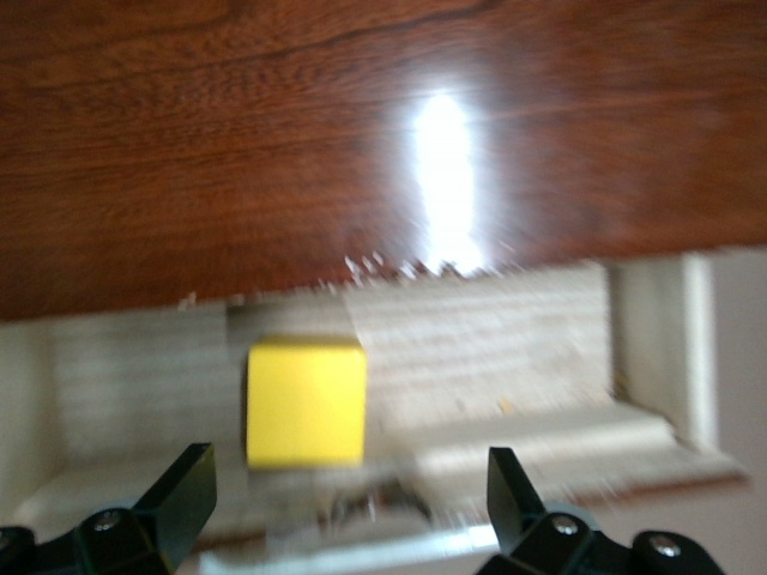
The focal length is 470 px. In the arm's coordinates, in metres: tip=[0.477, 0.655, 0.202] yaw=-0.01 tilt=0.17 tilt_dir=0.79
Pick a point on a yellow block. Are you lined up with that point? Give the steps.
Yellow block: pixel (305, 380)
Where the gripper would land: (350, 423)
Error right in the image: about -0.020 m
Error up in the image: about 0.020 m
Image right, in the arm's axes = (cos(yaw), sin(yaw)) = (cos(-0.01), sin(-0.01)) = (1.000, -0.010)
Image up, in the arm's axes = (-sin(yaw), cos(yaw)) = (0.010, 1.000)
Move = error right * image right + error up * image up = -0.020 * (1.000, -0.010) + 0.020 * (0.010, 1.000) = (-0.020, 0.020) m
Goal = tip + move = (0.477, 0.655) + (-0.020, 0.020) = (0.457, 0.675) m
Length of the move = sqrt((-0.020)^2 + 0.020^2) = 0.028 m
Lined up (within 0.02 m)? 0.028 >= 0.02, so no
